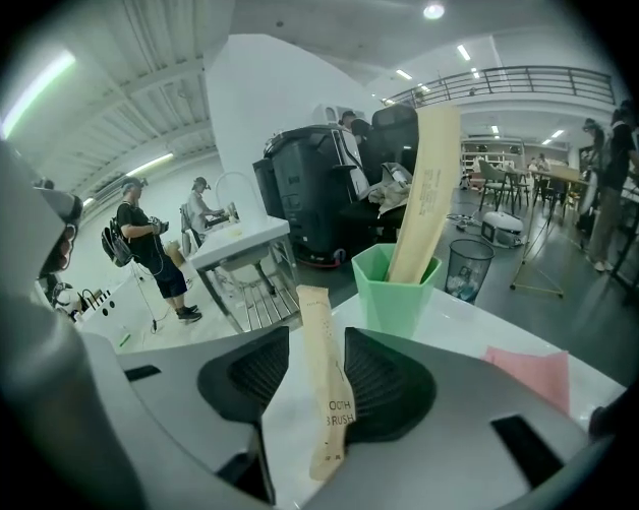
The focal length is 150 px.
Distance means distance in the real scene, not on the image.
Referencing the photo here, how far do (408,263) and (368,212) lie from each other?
0.824 metres

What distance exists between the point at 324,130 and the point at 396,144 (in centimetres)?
52.4

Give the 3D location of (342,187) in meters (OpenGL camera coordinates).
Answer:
(0.173, 0.512, -1.102)

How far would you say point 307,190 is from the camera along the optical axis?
102.0 cm

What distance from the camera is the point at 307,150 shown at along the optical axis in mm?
914

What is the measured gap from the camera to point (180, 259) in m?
3.338

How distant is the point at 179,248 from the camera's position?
3.379 metres

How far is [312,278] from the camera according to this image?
1179mm

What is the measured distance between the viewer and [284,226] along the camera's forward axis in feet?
2.352

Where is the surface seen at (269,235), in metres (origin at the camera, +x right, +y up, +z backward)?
(-0.233, 0.092, -0.691)

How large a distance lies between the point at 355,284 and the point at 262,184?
1386 mm

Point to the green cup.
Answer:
(401, 291)

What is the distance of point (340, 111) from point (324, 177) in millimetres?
2209

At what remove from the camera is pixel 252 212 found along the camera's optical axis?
4.495 feet

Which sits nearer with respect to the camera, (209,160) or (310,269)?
(310,269)

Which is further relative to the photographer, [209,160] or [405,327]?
[209,160]

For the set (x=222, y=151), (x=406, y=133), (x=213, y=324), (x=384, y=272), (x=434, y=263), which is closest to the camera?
(x=434, y=263)

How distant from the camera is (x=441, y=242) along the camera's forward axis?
4.039ft
